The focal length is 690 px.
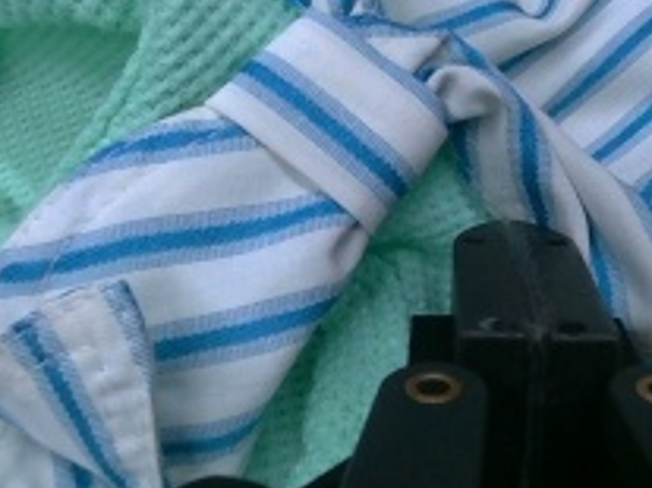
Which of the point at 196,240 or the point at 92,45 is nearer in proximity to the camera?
the point at 196,240

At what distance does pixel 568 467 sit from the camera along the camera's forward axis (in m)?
0.074

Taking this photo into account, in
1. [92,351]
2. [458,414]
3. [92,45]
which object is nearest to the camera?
[458,414]

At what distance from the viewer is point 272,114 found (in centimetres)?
9.2

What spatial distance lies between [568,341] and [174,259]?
5.0cm

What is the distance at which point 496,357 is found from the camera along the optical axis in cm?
7.4

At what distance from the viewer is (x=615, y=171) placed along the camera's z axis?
0.338 feet

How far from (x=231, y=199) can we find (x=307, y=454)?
0.120 feet

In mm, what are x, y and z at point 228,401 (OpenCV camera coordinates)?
(-12, 20, 91)

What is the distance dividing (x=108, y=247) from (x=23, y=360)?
0.053 feet

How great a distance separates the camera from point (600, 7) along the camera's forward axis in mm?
123

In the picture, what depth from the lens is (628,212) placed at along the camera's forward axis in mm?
92

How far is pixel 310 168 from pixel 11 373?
0.043m

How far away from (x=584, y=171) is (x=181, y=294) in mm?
58

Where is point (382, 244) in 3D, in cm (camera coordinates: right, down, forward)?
(0.9, 0.0, 10.5)

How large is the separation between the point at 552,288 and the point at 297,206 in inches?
1.36

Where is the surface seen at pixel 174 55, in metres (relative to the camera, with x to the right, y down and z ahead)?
(-0.021, -0.027, 0.103)

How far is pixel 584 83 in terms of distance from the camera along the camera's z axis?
115mm

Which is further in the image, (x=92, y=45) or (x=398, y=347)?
(x=92, y=45)

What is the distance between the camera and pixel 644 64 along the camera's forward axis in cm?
11.4

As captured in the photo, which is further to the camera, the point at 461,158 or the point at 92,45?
the point at 92,45

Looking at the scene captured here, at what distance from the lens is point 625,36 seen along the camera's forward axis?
11.7cm

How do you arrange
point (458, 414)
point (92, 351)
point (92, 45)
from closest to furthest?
point (458, 414) < point (92, 351) < point (92, 45)
